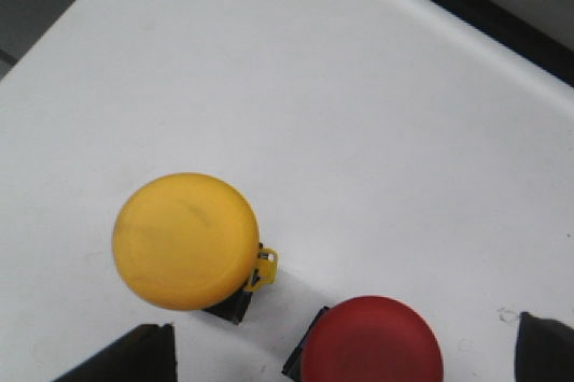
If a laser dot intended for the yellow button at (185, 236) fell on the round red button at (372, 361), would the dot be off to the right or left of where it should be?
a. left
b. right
b. right
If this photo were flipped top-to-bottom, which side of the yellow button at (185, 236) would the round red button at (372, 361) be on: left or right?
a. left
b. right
b. right
